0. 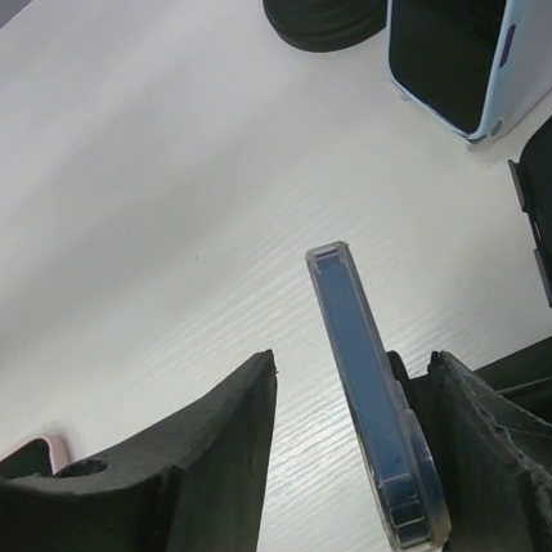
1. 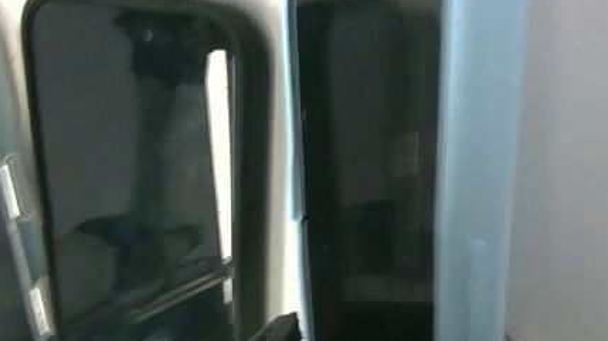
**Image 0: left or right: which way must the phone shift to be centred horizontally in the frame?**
right

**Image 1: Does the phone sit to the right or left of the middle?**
left

